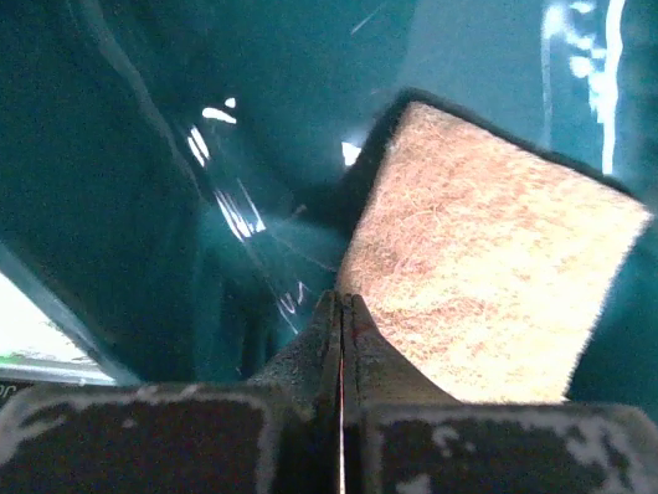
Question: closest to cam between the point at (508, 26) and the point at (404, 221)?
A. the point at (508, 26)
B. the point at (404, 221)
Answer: A

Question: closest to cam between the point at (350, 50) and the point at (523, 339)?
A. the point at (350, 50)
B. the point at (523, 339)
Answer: A

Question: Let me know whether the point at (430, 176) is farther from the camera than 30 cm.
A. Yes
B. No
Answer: B

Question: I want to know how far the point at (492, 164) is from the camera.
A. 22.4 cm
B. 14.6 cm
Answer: B

